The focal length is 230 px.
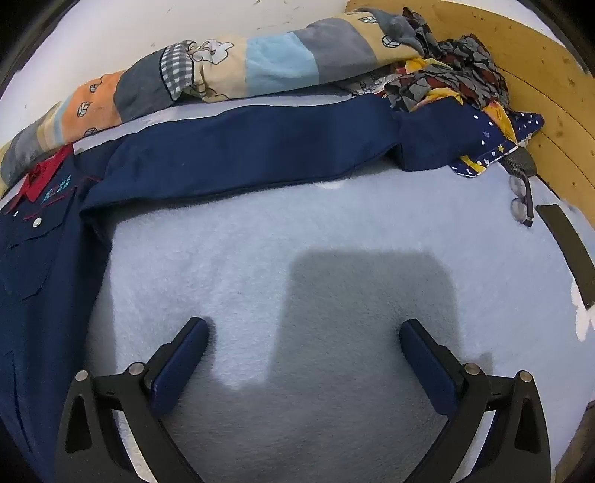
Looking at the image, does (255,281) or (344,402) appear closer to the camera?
(344,402)

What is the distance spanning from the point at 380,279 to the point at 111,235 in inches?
8.08

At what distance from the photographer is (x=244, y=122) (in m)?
0.20

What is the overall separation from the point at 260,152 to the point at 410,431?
0.694ft

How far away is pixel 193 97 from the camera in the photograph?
33.8 cm

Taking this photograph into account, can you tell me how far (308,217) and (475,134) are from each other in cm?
28.6

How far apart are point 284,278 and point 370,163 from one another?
0.14m

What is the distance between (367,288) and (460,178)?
0.567ft

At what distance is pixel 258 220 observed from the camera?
5.72 inches

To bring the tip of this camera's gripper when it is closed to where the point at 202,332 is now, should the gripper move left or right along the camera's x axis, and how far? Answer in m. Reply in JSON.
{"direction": "left", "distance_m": 0.046}

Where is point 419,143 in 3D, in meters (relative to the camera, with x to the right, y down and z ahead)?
(0.128, -0.120, 0.203)

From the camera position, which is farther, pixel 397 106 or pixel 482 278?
pixel 397 106

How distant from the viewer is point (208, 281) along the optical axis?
0.388 feet

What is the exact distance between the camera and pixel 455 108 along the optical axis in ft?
0.72

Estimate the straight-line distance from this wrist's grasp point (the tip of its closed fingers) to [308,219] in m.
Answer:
0.06

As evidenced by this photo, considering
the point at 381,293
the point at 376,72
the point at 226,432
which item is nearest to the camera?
the point at 226,432

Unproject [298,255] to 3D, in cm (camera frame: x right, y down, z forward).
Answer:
(-0.2, 0.0, 12.8)

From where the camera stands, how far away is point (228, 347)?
3.78 inches

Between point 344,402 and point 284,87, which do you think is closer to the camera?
point 344,402

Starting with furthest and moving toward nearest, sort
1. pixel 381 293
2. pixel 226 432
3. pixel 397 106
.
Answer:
pixel 397 106 → pixel 381 293 → pixel 226 432

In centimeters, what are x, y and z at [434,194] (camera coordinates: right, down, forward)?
(11.1, -4.9, 16.3)

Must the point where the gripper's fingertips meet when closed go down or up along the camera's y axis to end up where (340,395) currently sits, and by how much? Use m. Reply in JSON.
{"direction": "down", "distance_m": 0.023}

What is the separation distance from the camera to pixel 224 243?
13.4 centimetres

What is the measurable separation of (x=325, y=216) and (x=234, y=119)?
16.3 cm

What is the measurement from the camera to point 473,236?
0.14 m

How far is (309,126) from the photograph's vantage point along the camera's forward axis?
0.661 feet

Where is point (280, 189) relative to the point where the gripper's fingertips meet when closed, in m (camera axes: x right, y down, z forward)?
(-0.016, -0.084, 0.035)
